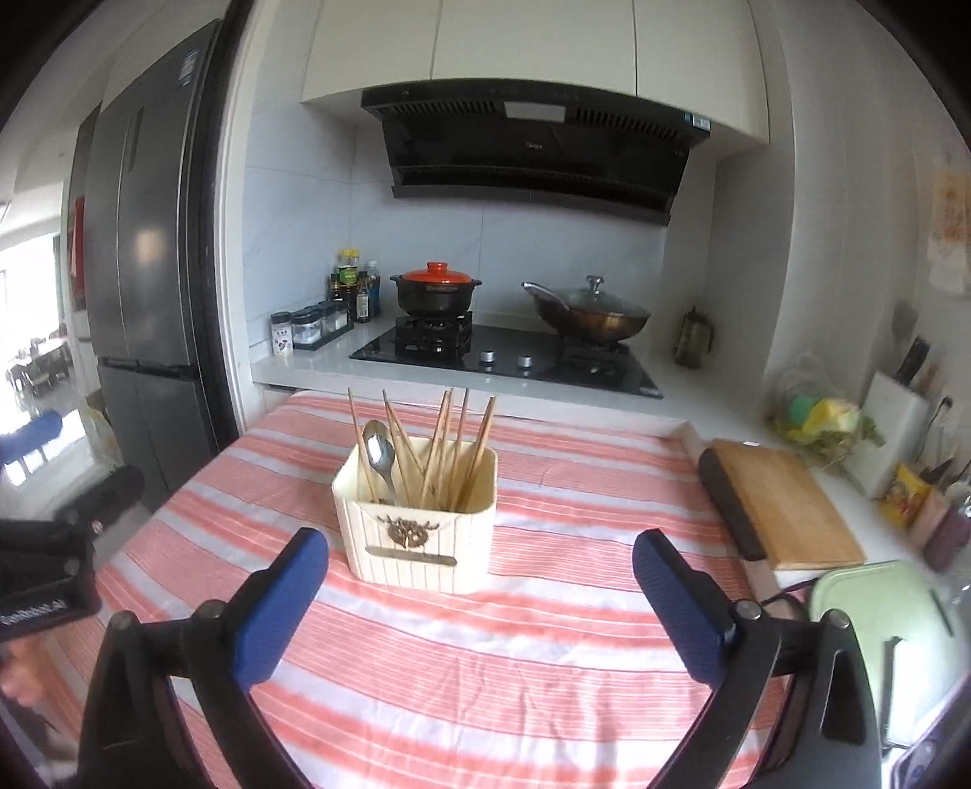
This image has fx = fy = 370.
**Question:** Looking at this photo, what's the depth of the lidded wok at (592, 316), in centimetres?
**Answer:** About 81.2 cm

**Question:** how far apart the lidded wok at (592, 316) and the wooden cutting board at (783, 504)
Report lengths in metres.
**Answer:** About 0.577 m

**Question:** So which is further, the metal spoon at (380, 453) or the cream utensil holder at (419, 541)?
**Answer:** The metal spoon

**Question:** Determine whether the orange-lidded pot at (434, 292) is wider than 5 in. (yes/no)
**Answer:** Yes

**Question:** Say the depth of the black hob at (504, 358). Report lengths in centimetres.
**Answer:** About 91.7 cm

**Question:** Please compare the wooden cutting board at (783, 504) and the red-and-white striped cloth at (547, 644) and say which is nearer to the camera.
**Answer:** The red-and-white striped cloth

